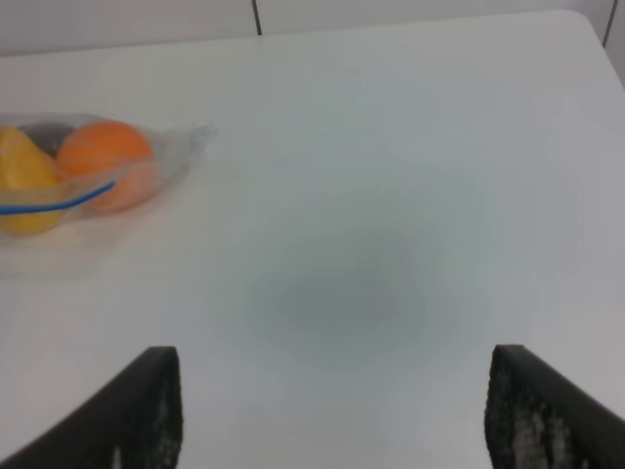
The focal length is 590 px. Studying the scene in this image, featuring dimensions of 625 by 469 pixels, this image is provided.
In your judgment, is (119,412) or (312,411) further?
(312,411)

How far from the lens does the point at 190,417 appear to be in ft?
1.255

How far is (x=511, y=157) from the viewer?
0.519 m

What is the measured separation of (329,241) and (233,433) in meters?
0.169

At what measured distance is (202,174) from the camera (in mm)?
544

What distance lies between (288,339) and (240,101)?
0.985ft

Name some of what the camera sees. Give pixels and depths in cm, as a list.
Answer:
- bag [83,171]: 48.6 cm

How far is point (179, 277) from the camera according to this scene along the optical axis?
0.466 meters

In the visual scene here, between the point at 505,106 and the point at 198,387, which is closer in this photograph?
the point at 198,387

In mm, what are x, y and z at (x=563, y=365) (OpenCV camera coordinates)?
(162, 82, 380)

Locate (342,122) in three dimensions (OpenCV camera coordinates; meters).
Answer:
(0.031, -0.113, 0.576)

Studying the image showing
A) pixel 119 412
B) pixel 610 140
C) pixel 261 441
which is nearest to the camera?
pixel 119 412

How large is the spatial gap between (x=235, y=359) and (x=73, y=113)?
36.5cm

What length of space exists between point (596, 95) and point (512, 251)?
221mm

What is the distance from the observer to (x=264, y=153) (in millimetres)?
556

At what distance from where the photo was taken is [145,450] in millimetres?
100

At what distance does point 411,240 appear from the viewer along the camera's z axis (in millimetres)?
465

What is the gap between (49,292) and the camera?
47.2 centimetres
